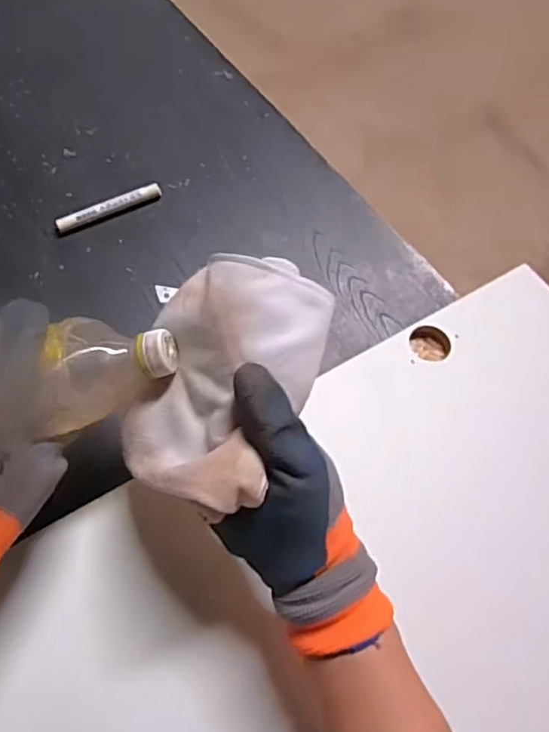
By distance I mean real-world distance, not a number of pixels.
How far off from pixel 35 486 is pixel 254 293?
0.174 m

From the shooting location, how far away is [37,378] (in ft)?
1.098

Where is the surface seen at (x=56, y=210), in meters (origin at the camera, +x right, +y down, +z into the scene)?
(-0.224, -0.158, 0.564)

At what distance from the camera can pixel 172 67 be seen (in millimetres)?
667

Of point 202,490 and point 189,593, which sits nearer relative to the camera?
point 202,490

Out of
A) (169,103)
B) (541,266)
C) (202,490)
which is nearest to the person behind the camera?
(202,490)

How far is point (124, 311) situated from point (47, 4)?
1.578 ft

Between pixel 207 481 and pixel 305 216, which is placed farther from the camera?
pixel 305 216

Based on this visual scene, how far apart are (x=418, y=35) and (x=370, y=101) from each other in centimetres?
25.3

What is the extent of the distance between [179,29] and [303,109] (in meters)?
1.025

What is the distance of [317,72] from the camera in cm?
166.0

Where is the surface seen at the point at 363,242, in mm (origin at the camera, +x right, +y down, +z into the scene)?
(82, -123, 586)

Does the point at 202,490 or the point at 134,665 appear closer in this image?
the point at 202,490

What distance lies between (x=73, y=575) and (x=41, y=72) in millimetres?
563

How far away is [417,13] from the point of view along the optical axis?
1.759 meters

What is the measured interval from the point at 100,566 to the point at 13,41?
0.623 metres

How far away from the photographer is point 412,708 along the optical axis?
0.321 meters

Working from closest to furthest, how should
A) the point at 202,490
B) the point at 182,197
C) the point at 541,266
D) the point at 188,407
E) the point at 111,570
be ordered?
the point at 202,490 → the point at 188,407 → the point at 111,570 → the point at 182,197 → the point at 541,266

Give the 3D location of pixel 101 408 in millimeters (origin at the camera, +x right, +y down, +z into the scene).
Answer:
(-119, 28, 388)

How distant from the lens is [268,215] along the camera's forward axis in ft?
1.918

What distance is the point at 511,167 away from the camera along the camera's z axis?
1830 millimetres

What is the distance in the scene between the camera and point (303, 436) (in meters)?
0.328

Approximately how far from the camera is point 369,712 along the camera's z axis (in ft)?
1.042
